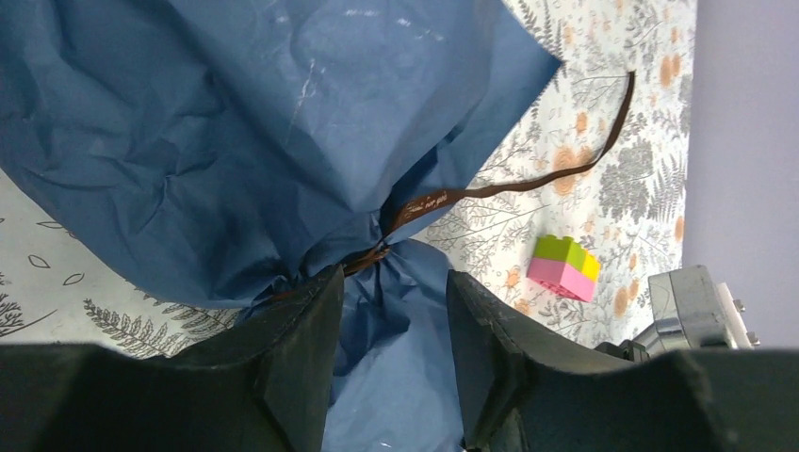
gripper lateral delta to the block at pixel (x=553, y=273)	Right: 12.9 centimetres.
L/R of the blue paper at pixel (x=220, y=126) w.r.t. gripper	Left.
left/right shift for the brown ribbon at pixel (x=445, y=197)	Right: 2.3 centimetres.
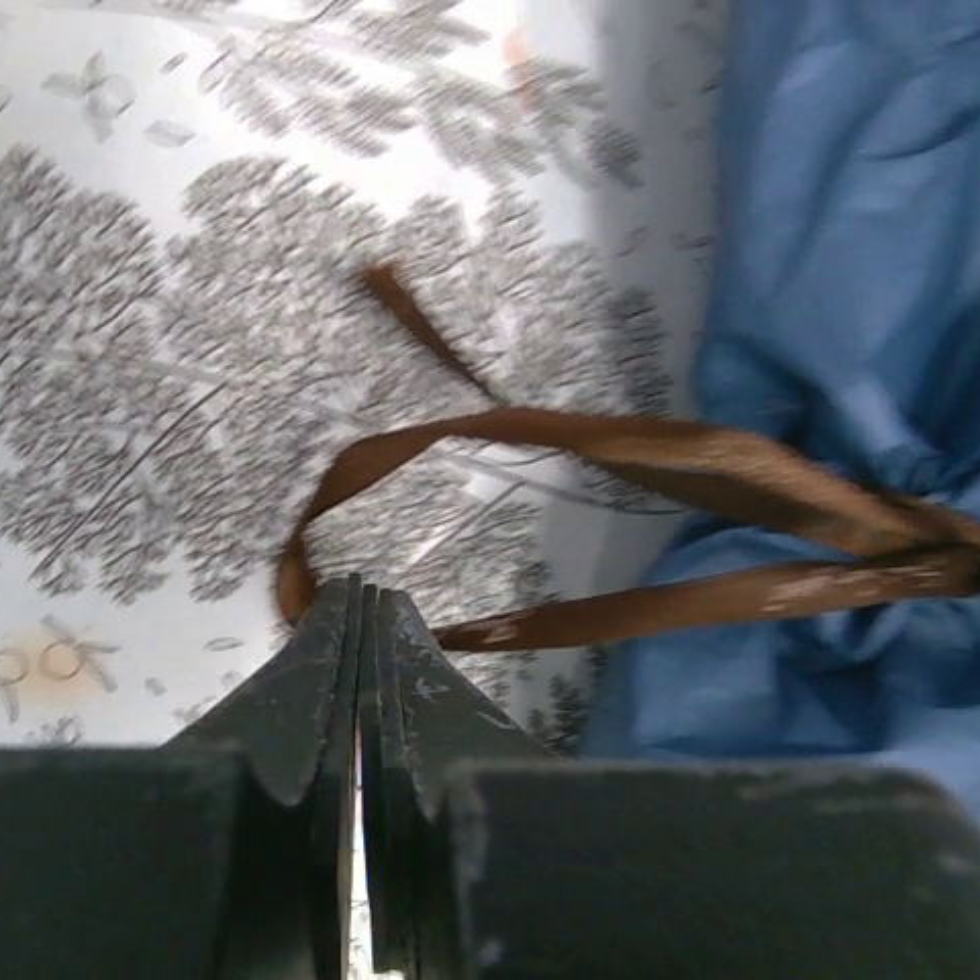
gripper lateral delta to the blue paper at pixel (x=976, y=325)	Right: 10.1 centimetres.
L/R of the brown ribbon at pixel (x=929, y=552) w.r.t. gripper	Right.
